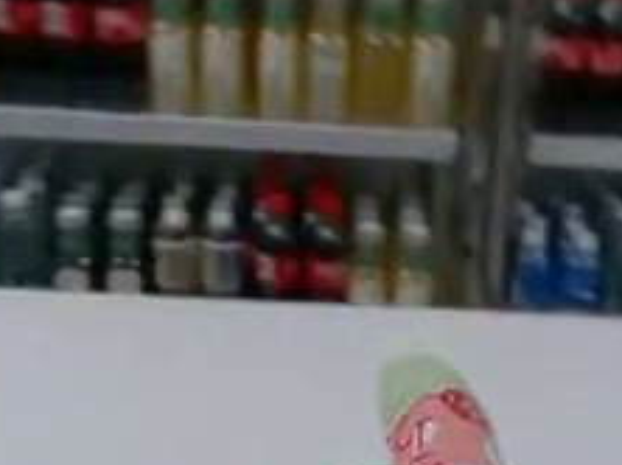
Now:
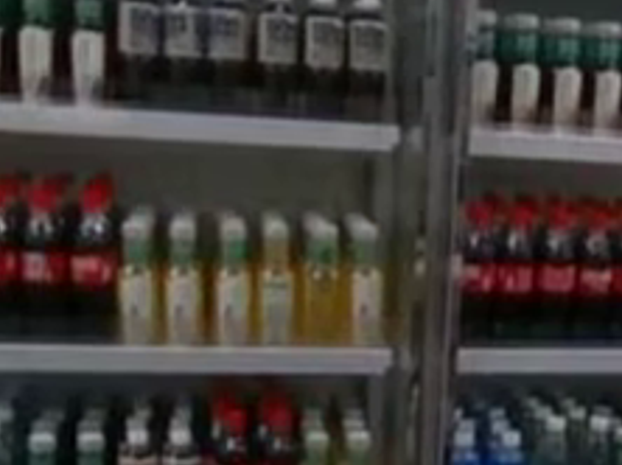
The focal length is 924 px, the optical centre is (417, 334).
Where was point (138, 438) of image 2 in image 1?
[175, 218]
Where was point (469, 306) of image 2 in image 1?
[550, 87]
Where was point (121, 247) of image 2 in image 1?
out of view
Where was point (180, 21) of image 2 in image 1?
out of view
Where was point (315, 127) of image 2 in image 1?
out of view
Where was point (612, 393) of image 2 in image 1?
out of view
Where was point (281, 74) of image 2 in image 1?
out of view
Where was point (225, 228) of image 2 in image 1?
out of view
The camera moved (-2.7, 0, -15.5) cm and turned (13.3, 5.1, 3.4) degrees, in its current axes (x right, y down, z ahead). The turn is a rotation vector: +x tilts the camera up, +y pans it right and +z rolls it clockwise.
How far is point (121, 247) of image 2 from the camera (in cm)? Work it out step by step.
In image 1: out of view, so can't triangulate
Depth ≈ 140.7 cm
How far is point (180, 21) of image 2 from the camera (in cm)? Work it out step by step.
In image 1: out of view, so can't triangulate
Depth ≈ 136.7 cm
